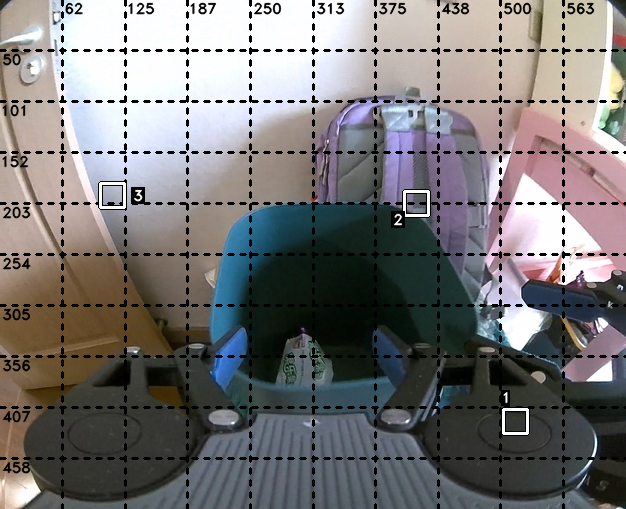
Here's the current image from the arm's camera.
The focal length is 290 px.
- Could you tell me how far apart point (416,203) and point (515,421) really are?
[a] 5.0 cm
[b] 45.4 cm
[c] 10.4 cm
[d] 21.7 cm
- b
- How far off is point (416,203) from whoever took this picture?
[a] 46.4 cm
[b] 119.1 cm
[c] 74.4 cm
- a
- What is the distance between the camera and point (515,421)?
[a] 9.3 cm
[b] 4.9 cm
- b
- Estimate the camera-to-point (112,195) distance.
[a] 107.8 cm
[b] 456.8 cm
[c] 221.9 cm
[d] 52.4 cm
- d
